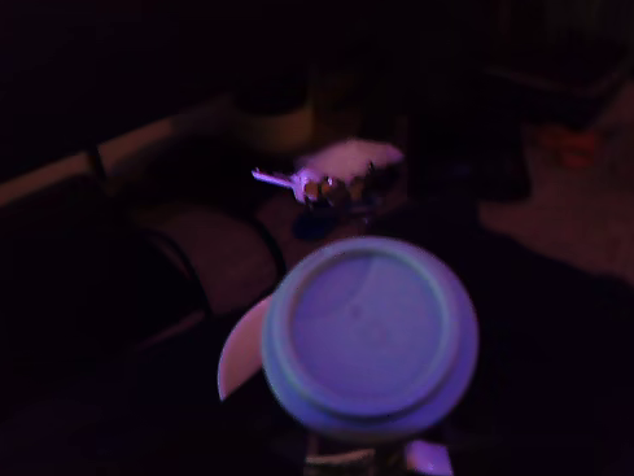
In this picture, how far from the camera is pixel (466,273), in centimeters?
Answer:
34.8 cm from the camera.
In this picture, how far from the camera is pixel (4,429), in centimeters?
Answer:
27.2 cm from the camera.
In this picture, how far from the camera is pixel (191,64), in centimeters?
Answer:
31.5 cm from the camera.
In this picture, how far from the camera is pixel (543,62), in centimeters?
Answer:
48.6 cm from the camera.
